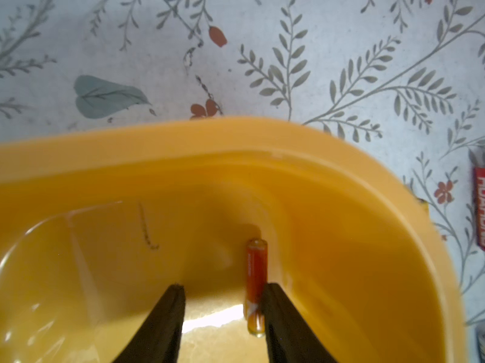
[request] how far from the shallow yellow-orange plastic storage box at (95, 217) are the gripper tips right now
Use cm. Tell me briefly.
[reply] 6.7 cm in a straight line.
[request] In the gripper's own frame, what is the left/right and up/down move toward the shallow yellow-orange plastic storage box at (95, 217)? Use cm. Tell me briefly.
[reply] The gripper should go 5.6 cm left and 3.6 cm up.
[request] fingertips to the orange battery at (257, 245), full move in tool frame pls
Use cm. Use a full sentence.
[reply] The fingertips need to go 1.2 cm right, 2.3 cm up and 0.5 cm forward.
